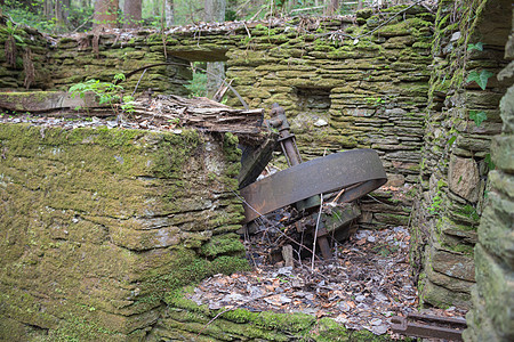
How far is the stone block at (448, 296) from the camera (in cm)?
252.1
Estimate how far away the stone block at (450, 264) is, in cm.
248.4
